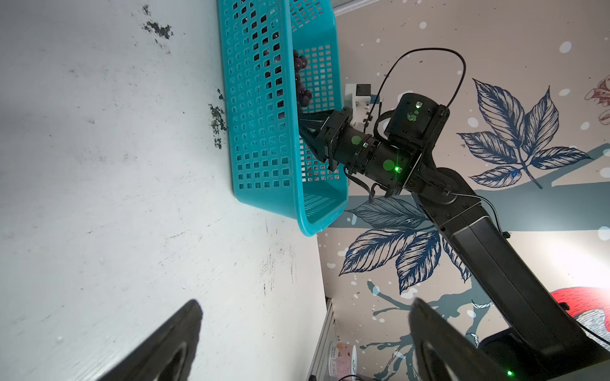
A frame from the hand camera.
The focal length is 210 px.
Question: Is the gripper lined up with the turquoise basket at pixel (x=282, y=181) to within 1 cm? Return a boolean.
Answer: False

